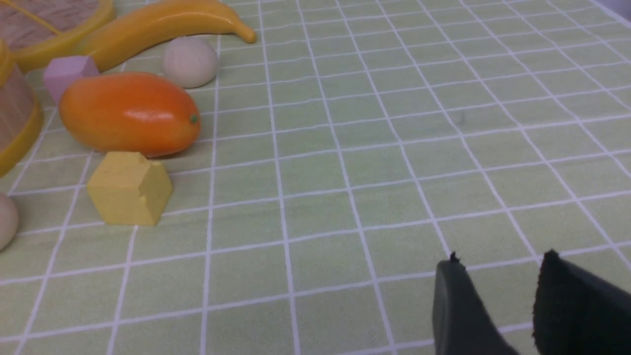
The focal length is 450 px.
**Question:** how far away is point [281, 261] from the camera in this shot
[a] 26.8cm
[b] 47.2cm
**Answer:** [a] 26.8cm

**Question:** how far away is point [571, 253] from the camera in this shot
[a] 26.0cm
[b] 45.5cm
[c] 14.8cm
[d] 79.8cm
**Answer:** [a] 26.0cm

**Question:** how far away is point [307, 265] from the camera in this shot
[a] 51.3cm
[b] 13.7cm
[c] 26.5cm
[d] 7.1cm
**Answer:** [c] 26.5cm

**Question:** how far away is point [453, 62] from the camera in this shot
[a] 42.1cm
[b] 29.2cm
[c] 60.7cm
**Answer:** [a] 42.1cm

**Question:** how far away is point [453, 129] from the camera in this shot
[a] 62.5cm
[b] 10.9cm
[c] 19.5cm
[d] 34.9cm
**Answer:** [d] 34.9cm

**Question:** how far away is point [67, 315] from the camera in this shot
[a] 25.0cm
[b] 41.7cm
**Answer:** [a] 25.0cm

